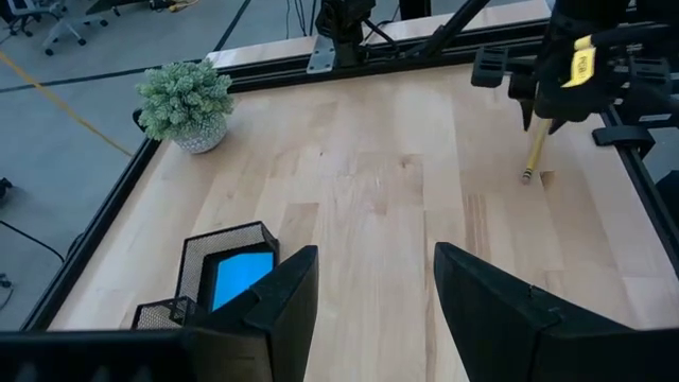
To get my fingers lined up with the yellow pencil seen at (536, 149), which way and how far do I move sideways? Roughly is fine. Answer in a sentence.
=> The lateral move that lines the hand up with the yellow pencil seen at (536, 149) is 241 millimetres right.
